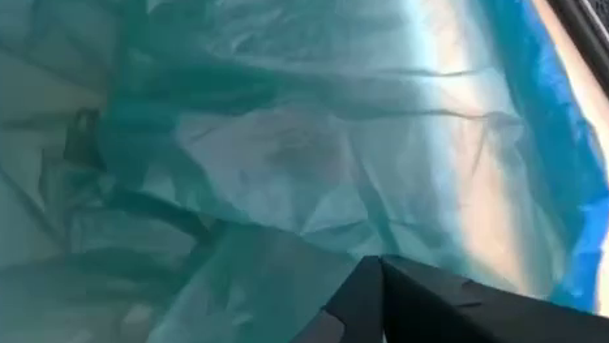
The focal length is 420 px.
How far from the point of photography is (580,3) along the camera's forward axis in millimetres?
429

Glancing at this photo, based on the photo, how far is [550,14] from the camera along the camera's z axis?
1.455ft

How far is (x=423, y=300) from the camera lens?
0.076 metres

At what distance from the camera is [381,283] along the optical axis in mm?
84

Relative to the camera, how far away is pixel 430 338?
0.061 meters

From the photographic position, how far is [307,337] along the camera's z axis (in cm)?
6.5

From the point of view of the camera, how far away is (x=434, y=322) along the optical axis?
0.066 m

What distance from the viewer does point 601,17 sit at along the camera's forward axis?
670 mm
